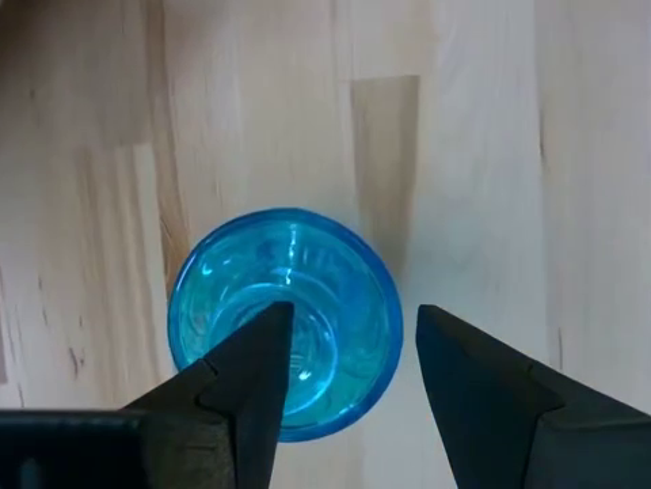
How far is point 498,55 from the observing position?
0.627 ft

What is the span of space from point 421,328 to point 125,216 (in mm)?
160

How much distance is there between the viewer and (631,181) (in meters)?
0.192

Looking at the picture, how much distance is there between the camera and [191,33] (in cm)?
19.8

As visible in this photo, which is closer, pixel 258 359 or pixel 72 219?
pixel 258 359

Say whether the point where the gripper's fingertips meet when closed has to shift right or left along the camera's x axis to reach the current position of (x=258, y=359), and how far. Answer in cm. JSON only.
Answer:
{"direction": "left", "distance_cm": 2.0}

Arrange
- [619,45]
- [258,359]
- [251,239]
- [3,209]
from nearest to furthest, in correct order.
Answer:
[258,359]
[251,239]
[619,45]
[3,209]

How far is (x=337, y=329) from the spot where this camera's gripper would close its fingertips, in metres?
0.015

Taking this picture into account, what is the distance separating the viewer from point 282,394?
92 millimetres

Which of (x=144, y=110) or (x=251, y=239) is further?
(x=144, y=110)

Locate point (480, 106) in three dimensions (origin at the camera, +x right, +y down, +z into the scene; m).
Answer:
(0.068, -0.060, 0.193)

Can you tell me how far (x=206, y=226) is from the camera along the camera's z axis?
20.4 cm

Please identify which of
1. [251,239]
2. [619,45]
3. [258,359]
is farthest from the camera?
[619,45]

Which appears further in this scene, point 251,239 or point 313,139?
point 313,139

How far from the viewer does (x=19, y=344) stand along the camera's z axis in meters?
0.214

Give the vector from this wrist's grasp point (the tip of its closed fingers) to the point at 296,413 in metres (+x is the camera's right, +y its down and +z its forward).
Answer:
(-0.017, 0.027, 0.012)

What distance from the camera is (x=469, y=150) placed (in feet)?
0.640

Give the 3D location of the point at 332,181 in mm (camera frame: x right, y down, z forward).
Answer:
(3, -29, 199)

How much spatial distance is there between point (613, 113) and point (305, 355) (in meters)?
0.171

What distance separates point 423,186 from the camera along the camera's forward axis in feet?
0.648

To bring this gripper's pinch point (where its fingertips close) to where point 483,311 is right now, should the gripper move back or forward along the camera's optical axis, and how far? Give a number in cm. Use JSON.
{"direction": "forward", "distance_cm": 9.1}

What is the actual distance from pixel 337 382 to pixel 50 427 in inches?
3.76

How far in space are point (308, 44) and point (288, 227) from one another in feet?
0.358

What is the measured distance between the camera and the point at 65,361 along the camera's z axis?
0.214m

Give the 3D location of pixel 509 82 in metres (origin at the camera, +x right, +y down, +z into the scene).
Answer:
(0.080, -0.071, 0.192)

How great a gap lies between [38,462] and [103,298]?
0.196 m

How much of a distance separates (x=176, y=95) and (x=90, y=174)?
0.056m
